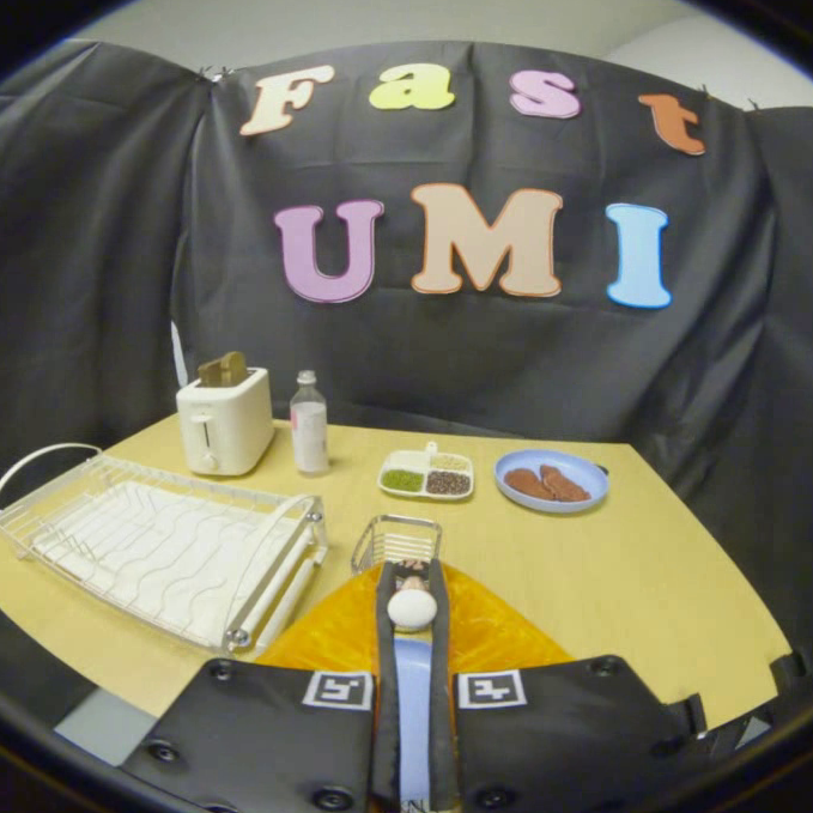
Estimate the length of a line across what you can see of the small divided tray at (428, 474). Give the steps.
Actual size ≈ 16.2 cm
Opposite edges: (382, 466), (474, 475)
Size in pixels = √((474 − 382)² + (475 − 466)²) = 92 px
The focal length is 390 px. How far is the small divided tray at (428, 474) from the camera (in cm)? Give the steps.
Distance from the camera = focal length × actual size ÷ size in pixels = 390 × 16.2 ÷ 92 = 68.7 cm
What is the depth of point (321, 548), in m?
0.464
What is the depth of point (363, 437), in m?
0.829
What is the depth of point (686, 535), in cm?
47.8
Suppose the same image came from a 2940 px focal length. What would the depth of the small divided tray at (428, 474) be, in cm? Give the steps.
Distance from the camera = focal length × actual size ÷ size in pixels = 2940 × 16.2 ÷ 92 = 517.7 cm
